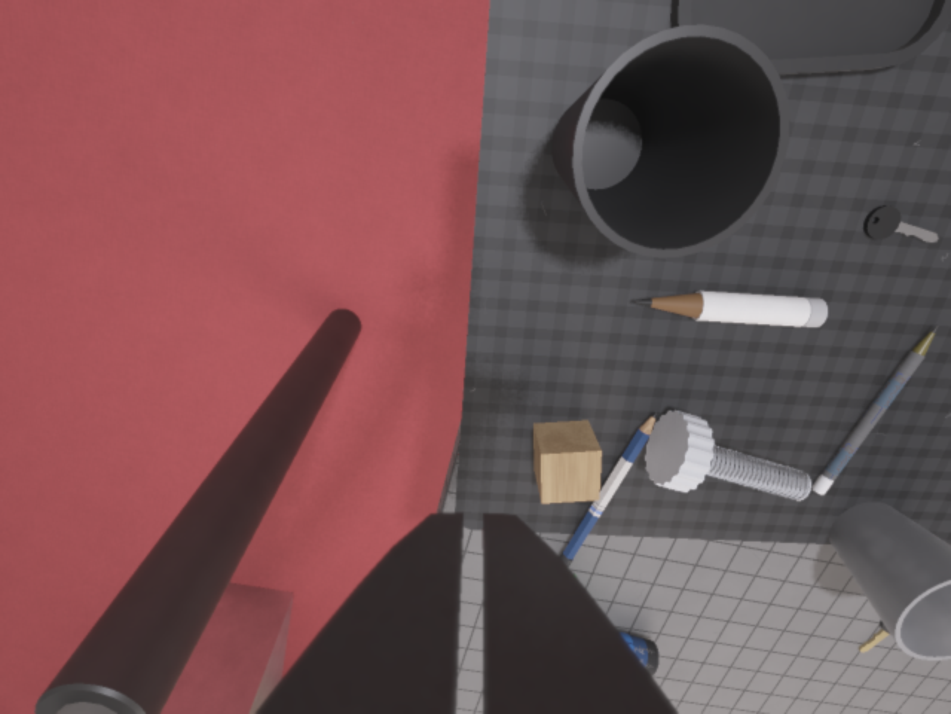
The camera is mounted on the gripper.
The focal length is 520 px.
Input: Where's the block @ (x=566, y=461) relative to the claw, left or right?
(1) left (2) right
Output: 2
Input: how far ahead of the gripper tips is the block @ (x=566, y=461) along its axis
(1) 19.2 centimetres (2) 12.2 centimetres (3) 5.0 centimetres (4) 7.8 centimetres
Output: 1
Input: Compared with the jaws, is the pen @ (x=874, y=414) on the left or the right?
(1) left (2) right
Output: 2
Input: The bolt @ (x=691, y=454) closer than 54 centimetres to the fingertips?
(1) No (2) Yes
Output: 2
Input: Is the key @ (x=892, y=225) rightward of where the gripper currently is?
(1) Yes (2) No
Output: 1
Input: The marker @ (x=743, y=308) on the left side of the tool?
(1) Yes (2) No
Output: 2
